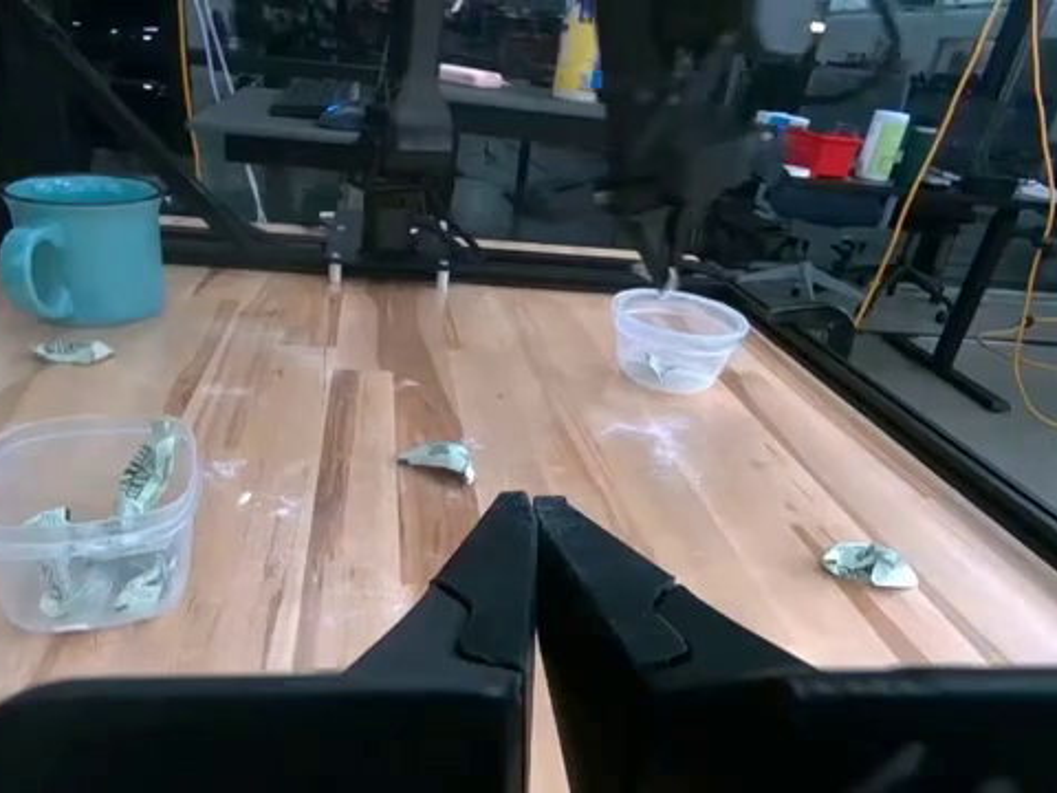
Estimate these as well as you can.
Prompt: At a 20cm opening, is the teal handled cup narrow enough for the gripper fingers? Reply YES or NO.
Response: YES

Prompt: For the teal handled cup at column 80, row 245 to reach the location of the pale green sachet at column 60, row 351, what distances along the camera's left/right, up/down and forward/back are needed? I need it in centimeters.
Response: left 0.7cm; down 7.7cm; back 1.3cm

